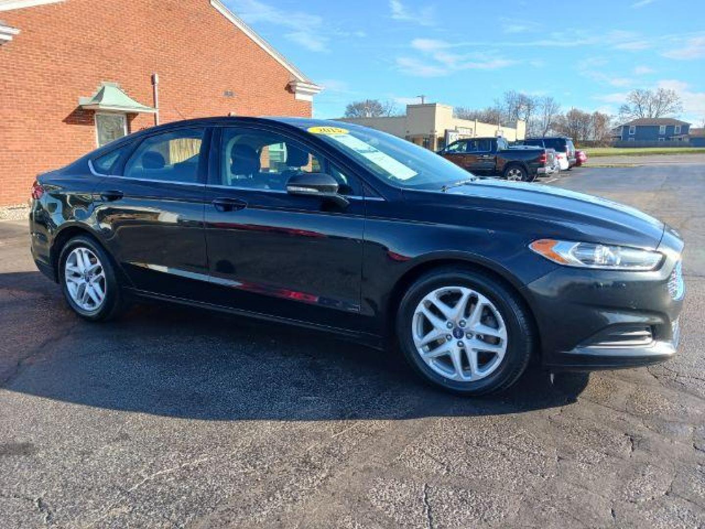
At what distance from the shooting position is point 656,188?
18.7 meters

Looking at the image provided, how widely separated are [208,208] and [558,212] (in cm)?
232

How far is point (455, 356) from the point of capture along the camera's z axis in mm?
3279

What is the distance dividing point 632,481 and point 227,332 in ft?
9.82

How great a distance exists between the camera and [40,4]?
1235cm

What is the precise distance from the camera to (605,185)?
66.7ft

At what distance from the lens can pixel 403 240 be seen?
10.8 ft

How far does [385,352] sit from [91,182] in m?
2.79

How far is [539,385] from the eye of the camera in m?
3.48

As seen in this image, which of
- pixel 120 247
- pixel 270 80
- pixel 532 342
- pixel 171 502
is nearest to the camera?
pixel 171 502

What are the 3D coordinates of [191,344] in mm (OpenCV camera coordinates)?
(-1205, 596, 4234)

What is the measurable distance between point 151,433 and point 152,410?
27 cm

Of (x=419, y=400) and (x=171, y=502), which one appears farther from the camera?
(x=419, y=400)

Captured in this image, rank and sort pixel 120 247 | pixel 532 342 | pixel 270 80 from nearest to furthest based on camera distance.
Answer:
pixel 532 342 → pixel 120 247 → pixel 270 80

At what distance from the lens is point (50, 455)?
2762 mm

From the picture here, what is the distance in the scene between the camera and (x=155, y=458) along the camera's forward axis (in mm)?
2723

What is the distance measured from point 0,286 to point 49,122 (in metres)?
8.44

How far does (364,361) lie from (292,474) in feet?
4.52

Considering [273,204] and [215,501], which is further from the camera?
[273,204]

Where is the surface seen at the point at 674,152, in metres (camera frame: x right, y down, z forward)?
(37.81, -13.12, 66.25)

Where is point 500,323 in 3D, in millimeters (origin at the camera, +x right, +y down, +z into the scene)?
(824, 328, 3145)

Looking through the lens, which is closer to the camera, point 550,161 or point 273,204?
point 273,204

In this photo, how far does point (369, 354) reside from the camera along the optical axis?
402cm
